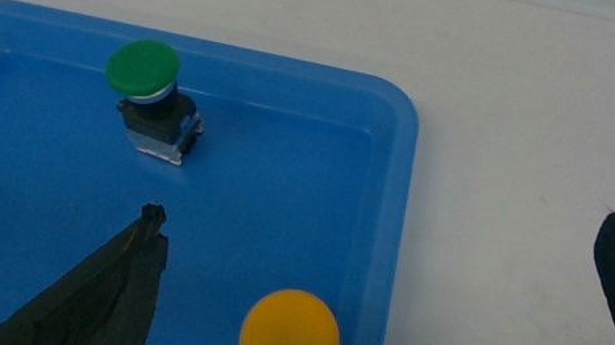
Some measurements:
Seen from the gripper's frame, the fingertips reach the yellow button at column 287, row 340 by moving 2.7 centimetres left, 10.4 centimetres down and 5.6 centimetres forward.
For the fingertips to be even with the green button at column 144, row 67, the arm must advance 17.4 centimetres.
Relative to my fingers, the green button at column 144, row 67 is on my left.
